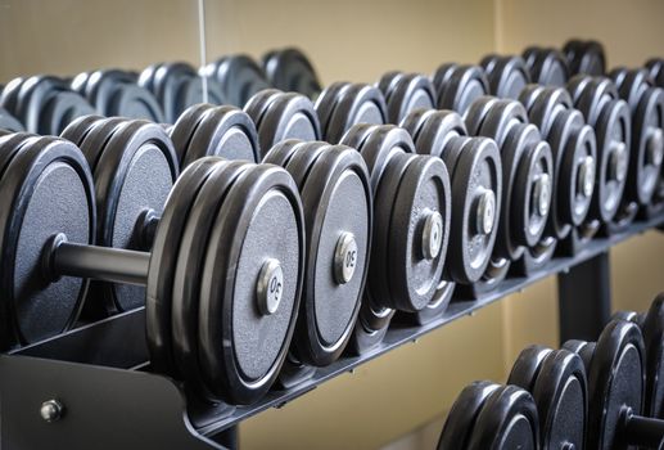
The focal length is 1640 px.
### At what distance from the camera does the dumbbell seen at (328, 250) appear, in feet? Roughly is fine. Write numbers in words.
five feet

